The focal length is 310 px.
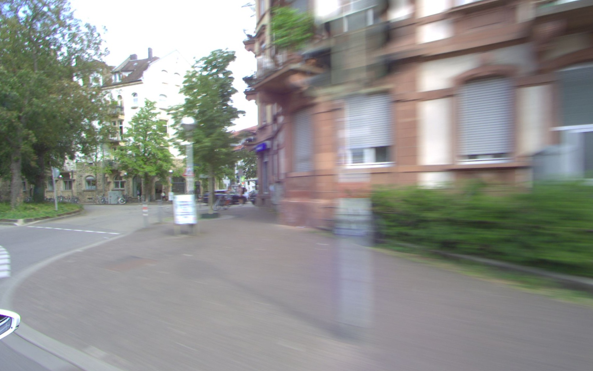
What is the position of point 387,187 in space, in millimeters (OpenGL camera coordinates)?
(2118, -57, -7255)

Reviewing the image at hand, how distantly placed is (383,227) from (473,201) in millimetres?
2004

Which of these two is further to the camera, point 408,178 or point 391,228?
point 408,178

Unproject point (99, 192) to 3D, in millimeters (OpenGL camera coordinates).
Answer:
(-28250, -893, -45019)

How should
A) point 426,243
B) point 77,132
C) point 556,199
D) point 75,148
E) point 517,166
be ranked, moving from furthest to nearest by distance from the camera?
point 75,148 → point 77,132 → point 517,166 → point 426,243 → point 556,199

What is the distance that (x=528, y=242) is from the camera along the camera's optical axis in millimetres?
4345

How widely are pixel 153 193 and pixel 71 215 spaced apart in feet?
80.8

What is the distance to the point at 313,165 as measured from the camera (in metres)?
9.79

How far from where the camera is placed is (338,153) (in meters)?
9.26

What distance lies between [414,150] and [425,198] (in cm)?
278

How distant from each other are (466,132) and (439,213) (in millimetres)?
3499

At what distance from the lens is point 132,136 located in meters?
43.4

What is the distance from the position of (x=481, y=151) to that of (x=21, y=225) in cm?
1775

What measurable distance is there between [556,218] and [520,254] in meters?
1.11

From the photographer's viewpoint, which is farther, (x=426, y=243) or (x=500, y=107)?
(x=500, y=107)

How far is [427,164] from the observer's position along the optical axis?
27.3ft

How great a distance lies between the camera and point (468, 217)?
5108mm

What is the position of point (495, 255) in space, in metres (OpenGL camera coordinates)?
(3.15, -1.07, -4.94)

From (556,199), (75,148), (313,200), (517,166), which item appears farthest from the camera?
(75,148)

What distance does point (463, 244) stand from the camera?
17.5 feet

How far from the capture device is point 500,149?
7679 mm

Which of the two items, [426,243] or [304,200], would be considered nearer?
[426,243]

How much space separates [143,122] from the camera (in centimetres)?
3669
